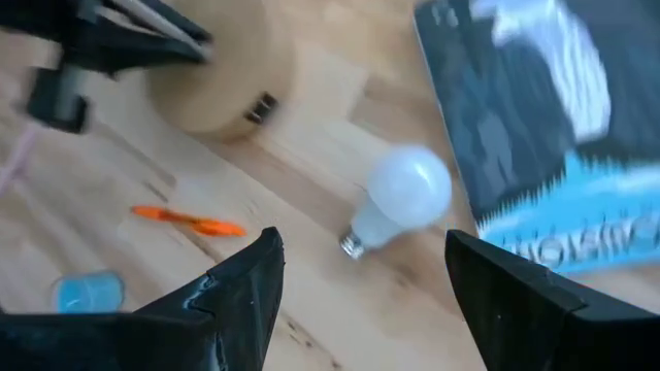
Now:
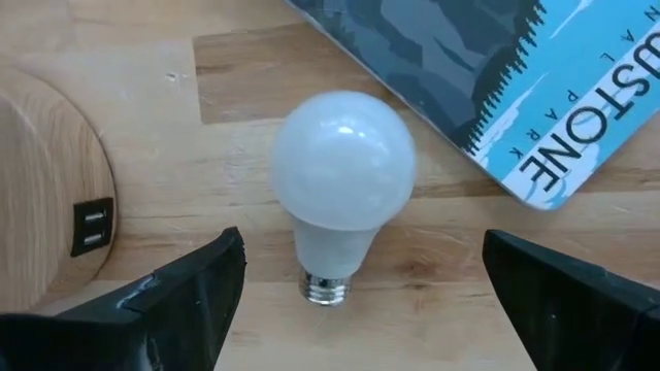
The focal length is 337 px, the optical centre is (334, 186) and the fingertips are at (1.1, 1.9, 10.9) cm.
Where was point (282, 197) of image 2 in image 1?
[368, 185]
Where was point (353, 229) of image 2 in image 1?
[392, 218]
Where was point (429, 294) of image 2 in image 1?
[405, 291]
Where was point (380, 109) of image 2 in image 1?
[442, 171]
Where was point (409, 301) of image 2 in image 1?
[391, 287]
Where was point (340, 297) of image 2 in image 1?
[357, 256]
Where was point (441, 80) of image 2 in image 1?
[486, 178]
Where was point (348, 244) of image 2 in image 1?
[384, 227]
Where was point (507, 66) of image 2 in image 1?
[527, 191]
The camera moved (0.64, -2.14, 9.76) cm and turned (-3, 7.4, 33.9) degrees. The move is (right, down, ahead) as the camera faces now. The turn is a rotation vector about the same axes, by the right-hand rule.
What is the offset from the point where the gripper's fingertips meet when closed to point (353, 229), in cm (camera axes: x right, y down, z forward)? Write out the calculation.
Match in image 1: (392, 218)
Lens distortion: small
With the camera's turn undone = (392, 218) rotated by (3, -7.4, -33.9) degrees = (353, 176)
Disparity in y = 176 − 229 = -53 px
Pixels from centre = 176 − 186 = -10 px
Depth = (focal length × move down − pixels from centre × move ahead) ÷ disparity = (337 × (-2.14) − (-10) × 9.76) ÷ (-53) = (-721.18 − (-97.6)) ÷ (-53) = -623.58 ÷ (-53) = 11.8 cm
Right of the camera = (x − centre x) × depth ÷ focal length = (353 − 334) × 11.8 ÷ 337 = 0.7 cm
Down from the camera = (y − centre y) × depth ÷ focal length = (229 − 186) × 11.8 ÷ 337 = 1.5 cm
From the fingertips = (right, down, depth) − fingertips = (0.7, 1.5, 11.8) − (1.1, 1.9, 10.9) = (-0.4, -0.4, 0.9) cm
Between the fingers? maybe
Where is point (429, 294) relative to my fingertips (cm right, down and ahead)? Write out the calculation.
Match in image 1: (405, 291)
Lens distortion: small
With the camera's turn undone = (405, 291) rotated by (3, -7.4, -33.9) degrees = (402, 228)
Disparity in y = 228 − 294 = -66 px
Pixels from centre = 228 − 186 = 42 px
Depth = (focal length × move down − pixels from centre × move ahead) ÷ disparity = (337 × (-2.14) − 42 × 9.76) ÷ (-66) = (-721.18 − 409.92) ÷ (-66) = -1131.1 ÷ (-66) = 17.1 cm
Right of the camera = (x − centre x) × depth ÷ focal length = (429 − 334) × 17.1 ÷ 337 = 4.8 cm
Down from the camera = (y − centre y) × depth ÷ focal length = (294 − 186) × 17.1 ÷ 337 = 5.5 cm
From the fingertips = (right, down, depth) − fingertips = (4.8, 5.5, 17.1) − (1.1, 1.9, 10.9) = (3.7, 3.6, 6.2) cm
Between the fingers? no
